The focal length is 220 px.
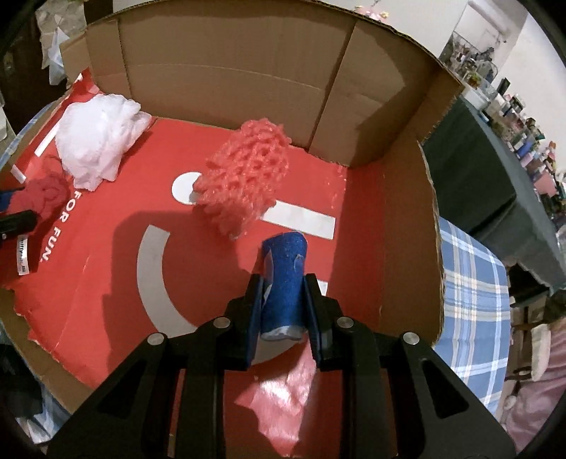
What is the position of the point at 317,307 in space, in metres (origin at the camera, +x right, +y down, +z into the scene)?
(0.016, 0.035, 0.089)

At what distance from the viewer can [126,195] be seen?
149 mm

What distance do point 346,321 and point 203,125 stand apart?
213 mm

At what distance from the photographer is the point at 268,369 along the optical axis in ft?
0.381

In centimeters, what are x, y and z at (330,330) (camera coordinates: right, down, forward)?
(1.9, 4.0, 7.5)

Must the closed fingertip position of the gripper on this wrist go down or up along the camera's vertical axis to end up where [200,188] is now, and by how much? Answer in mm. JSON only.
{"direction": "up", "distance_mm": 58}

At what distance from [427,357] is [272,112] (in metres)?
0.197

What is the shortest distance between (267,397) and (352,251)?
0.121 m

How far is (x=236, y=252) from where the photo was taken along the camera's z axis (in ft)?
0.487

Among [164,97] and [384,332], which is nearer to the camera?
[384,332]

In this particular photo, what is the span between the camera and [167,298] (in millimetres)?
123

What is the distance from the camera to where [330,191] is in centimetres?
18.8

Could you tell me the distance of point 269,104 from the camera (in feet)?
0.547

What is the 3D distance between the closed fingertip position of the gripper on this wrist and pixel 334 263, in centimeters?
4.8

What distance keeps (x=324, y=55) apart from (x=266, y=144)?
0.082 metres

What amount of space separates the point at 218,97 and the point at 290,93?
0.067 meters

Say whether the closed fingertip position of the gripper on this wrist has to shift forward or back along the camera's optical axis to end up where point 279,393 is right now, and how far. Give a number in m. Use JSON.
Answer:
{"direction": "back", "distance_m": 0.020}

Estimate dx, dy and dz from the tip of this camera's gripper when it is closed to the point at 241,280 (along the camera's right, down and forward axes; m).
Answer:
(-0.027, 0.000, 0.011)

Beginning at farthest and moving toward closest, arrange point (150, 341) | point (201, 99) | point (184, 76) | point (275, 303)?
point (201, 99)
point (184, 76)
point (275, 303)
point (150, 341)

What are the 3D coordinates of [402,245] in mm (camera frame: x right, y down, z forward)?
(73, 12, 118)

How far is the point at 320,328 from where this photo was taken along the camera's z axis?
0.249ft

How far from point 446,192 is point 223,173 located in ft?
2.428

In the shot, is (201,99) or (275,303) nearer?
(275,303)

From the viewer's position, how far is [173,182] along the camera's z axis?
162 millimetres

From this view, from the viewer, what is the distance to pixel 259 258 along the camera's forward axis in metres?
0.150

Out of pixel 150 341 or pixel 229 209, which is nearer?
pixel 150 341

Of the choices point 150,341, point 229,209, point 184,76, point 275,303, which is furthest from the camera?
point 184,76
